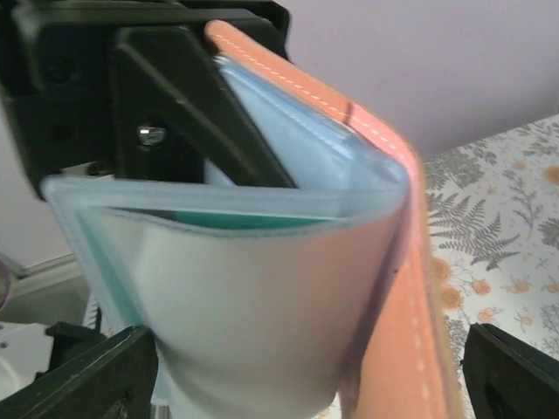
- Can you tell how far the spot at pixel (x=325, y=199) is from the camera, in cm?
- 6.5 centimeters from the camera.
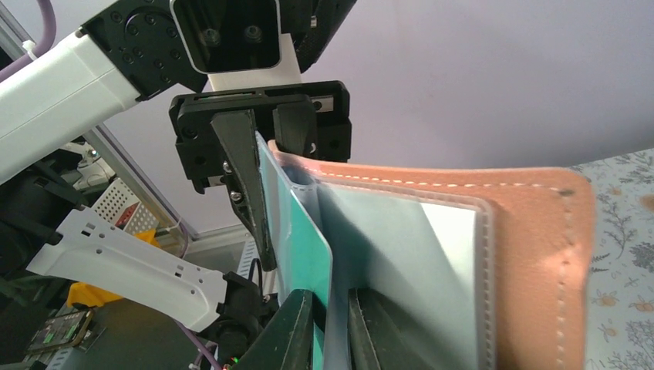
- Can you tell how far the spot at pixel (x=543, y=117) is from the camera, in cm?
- 58.4 centimeters from the camera.
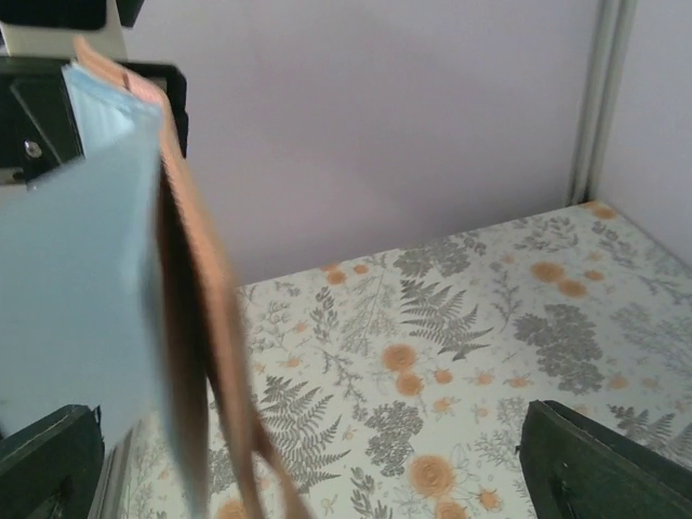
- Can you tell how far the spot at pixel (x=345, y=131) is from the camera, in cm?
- 63.9 centimeters from the camera.
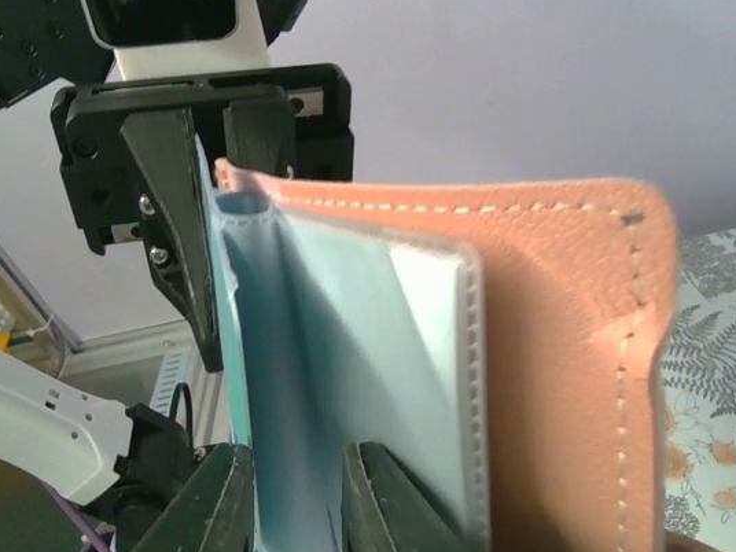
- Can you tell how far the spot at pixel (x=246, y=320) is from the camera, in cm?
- 9.4 centimeters from the camera.
